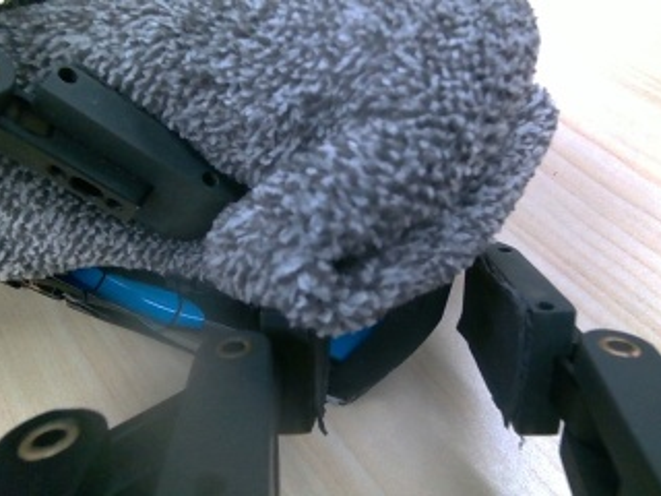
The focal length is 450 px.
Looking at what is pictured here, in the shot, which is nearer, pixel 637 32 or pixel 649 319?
pixel 649 319

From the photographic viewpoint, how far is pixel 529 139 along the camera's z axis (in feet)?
0.223

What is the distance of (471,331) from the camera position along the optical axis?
0.112 metres

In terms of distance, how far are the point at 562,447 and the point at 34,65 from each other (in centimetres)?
10.6

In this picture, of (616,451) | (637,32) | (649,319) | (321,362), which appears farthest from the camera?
(637,32)

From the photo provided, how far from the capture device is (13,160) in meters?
0.065

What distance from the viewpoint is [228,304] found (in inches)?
4.60

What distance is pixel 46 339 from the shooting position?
0.144m

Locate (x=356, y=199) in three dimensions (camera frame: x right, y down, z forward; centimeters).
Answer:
(0.4, -0.7, 6.8)

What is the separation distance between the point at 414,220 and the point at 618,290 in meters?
0.105

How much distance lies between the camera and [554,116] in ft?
0.235

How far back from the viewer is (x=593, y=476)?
0.071 metres

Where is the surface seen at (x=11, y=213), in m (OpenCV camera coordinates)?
(-0.049, -0.005, 0.072)

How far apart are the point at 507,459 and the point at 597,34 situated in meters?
0.185

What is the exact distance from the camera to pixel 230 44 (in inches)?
2.41

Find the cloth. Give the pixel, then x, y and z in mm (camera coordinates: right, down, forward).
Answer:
(335, 125), at (1, -16, 60)

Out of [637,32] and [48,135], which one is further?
[637,32]

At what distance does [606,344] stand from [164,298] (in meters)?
0.101
